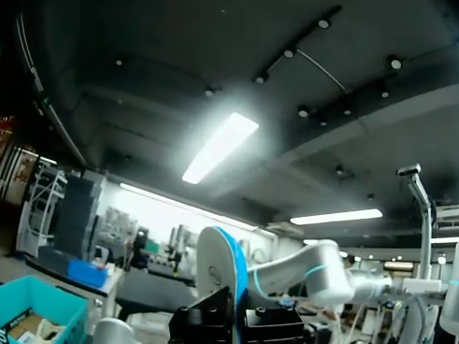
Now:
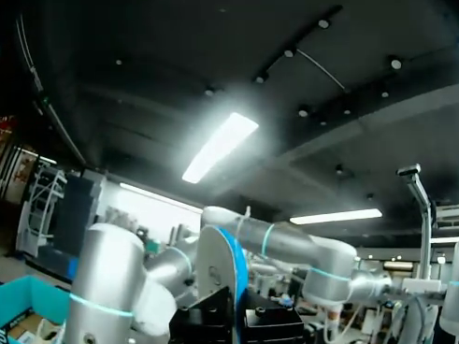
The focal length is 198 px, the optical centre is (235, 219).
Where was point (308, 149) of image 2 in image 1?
[309, 149]
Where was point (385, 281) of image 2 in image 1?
[385, 281]
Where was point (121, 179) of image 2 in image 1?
[121, 179]
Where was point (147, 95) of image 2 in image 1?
[147, 96]
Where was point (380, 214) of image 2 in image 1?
[380, 214]
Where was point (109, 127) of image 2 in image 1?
[110, 128]
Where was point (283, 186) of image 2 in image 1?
[284, 187]
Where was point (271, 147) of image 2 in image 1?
[273, 148]
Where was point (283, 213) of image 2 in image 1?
[284, 214]
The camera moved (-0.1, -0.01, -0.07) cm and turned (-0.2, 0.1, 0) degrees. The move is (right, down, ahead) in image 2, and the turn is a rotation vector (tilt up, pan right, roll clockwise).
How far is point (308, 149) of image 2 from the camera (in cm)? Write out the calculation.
Same point in image 1: (309, 149)
Lens distortion: too large to triangulate
Depth ≈ 230.6 cm
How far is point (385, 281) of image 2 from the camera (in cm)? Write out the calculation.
Same point in image 1: (385, 281)
Lens distortion: too large to triangulate
Depth ≈ 56.6 cm
